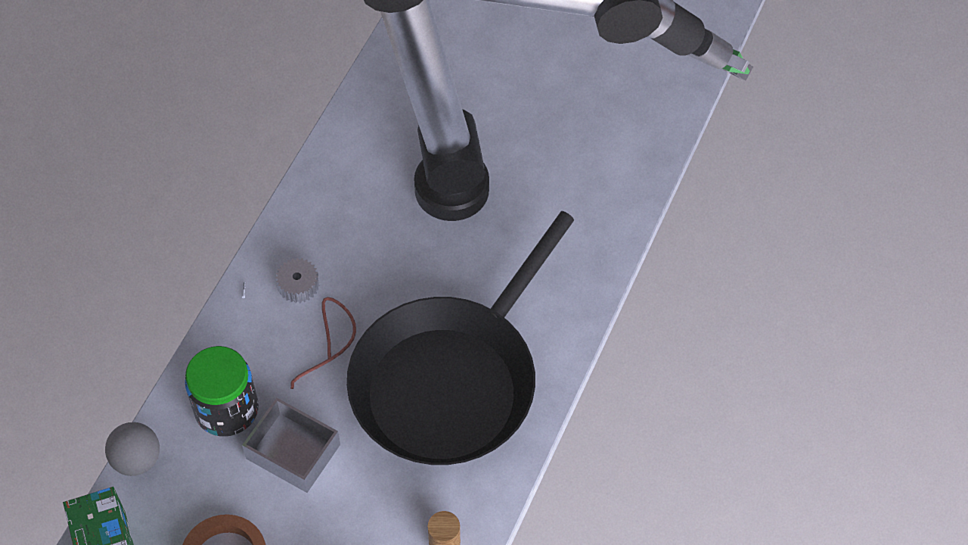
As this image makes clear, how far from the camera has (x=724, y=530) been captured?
270.1 cm

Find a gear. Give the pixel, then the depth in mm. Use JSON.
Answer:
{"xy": [297, 280], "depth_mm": 2207}

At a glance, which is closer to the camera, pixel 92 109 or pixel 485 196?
pixel 485 196

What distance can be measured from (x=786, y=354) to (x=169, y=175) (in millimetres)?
1160

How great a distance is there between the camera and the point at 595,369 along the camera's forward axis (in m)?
2.851

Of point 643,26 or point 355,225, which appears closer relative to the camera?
point 643,26

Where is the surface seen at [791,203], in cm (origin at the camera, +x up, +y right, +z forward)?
(12.5, 56.0, 302.6)

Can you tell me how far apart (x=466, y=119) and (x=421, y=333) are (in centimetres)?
29.1

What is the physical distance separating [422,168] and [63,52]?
3.926ft

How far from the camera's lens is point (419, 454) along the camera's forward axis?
2099mm

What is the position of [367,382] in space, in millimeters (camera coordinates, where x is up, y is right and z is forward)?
(-142, -151, 2143)

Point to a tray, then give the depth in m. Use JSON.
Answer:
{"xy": [291, 445], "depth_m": 2.106}

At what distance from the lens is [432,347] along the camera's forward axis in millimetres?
2178

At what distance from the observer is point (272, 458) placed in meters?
2.096

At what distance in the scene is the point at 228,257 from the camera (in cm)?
296.2

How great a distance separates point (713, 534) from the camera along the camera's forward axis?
2.698 metres

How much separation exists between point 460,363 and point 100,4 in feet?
4.779

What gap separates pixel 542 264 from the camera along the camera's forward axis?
2193mm

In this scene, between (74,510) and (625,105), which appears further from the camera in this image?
(625,105)
